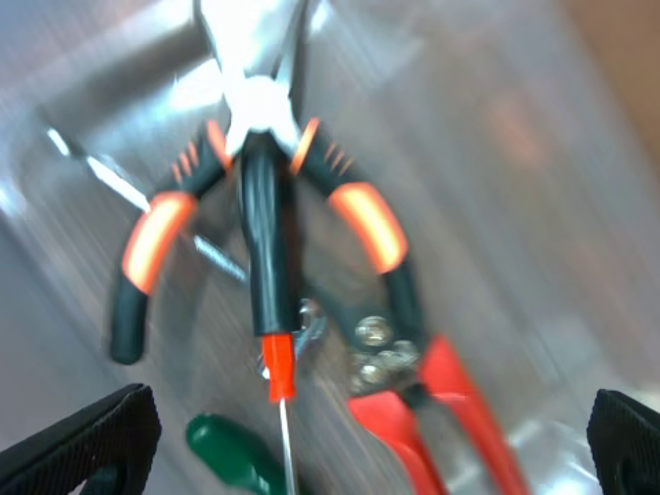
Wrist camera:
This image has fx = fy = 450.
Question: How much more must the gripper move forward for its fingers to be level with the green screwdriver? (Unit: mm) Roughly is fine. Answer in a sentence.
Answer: Depth-wise, along the approach, the green screwdriver lies in front of the fingers by 58 millimeters.

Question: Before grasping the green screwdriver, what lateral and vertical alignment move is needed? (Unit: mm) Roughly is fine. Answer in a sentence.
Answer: Aiming the tool tip at the green screwdriver without moving forward requires 58 millimeters left and 79 millimeters down.

